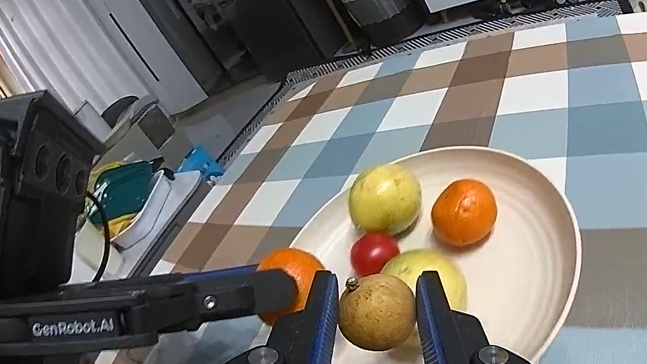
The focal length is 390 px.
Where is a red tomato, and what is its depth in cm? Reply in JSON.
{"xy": [369, 254], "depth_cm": 25.9}
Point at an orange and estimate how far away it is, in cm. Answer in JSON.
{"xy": [464, 214], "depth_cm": 23.9}
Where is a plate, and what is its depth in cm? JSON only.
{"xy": [520, 274], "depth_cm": 22.4}
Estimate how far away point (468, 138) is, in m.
0.35
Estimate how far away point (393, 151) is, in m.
0.40
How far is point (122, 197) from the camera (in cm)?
84.3
